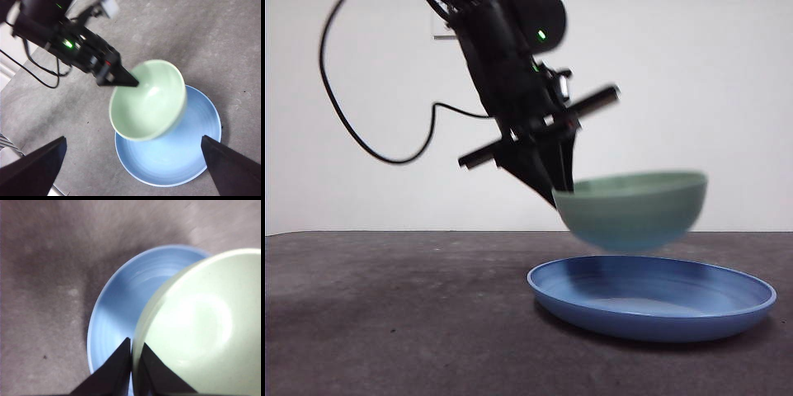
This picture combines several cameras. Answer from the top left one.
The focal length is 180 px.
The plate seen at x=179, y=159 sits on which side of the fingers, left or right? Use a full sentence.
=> To bring the tool in line with the plate seen at x=179, y=159, nudge it right.
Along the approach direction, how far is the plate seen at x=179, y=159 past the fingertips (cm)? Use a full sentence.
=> To be level with the plate seen at x=179, y=159, the gripper must still advance 15.5 cm.
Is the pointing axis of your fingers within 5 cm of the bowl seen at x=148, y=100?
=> No
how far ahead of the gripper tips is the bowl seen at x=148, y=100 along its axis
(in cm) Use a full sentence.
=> Measured along the approach axis, the fingertips are short of the bowl seen at x=148, y=100 by 21.7 cm.
